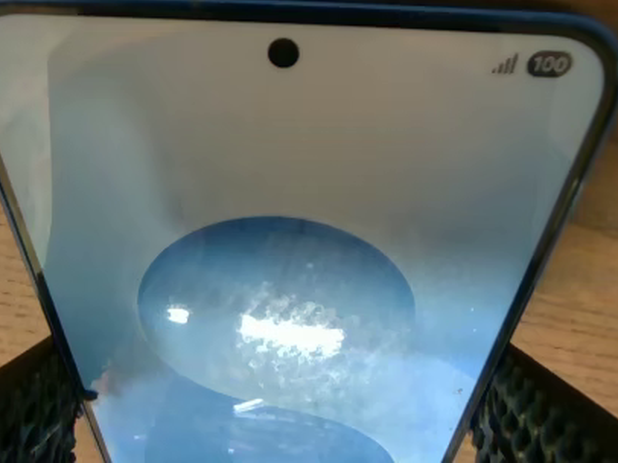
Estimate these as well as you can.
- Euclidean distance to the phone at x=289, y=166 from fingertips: 0.05 meters
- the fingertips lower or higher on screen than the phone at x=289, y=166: lower
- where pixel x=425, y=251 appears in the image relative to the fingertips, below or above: above
